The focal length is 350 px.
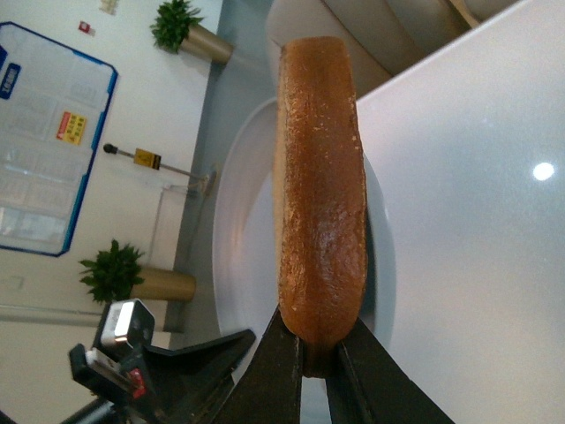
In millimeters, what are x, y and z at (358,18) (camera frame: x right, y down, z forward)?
(168, -437, 770)

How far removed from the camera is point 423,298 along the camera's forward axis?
50.1 cm

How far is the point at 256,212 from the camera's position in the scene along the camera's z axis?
0.295m

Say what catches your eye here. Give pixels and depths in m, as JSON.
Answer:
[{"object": "plate", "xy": [240, 230], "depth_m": 0.304}, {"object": "bread", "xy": [319, 194], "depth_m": 0.081}]

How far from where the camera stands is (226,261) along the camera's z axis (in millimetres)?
303

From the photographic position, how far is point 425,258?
1.689 ft

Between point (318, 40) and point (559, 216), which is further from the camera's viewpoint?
point (559, 216)

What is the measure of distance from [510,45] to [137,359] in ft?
1.953

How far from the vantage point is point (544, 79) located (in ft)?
1.448

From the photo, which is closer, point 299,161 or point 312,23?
point 299,161

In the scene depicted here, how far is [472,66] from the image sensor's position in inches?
20.93

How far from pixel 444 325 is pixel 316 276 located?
0.461 m

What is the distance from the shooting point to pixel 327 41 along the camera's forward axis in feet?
0.334

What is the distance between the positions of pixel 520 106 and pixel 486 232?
0.567 ft

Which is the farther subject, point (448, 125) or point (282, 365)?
point (448, 125)

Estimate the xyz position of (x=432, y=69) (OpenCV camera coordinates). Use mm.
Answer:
(256, -251, 597)

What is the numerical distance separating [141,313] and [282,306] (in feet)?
0.867

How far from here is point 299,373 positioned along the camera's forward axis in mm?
67
